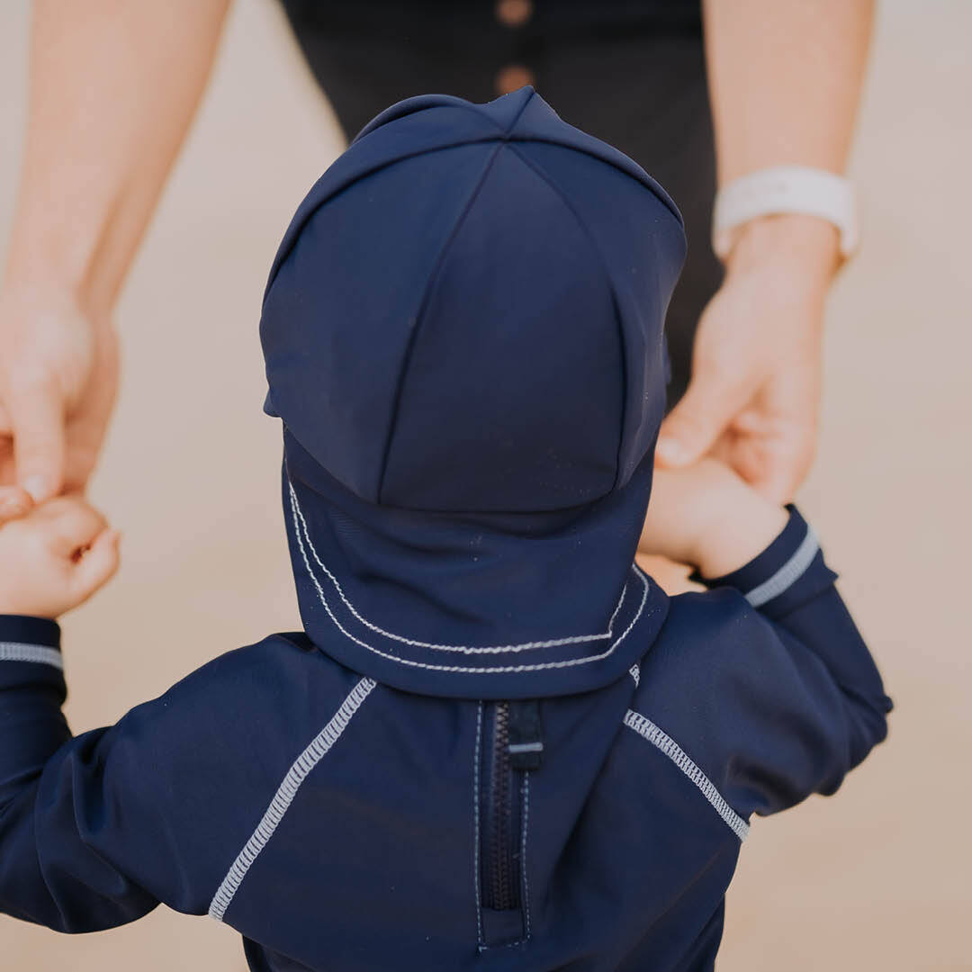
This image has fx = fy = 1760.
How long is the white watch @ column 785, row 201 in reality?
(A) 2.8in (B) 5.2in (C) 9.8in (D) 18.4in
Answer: A
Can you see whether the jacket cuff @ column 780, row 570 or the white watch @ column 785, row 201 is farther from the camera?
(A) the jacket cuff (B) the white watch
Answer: B
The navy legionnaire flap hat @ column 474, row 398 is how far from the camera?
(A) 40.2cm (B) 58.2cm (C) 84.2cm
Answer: B
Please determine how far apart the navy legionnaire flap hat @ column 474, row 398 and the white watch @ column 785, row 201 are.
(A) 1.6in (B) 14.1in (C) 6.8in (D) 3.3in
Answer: B
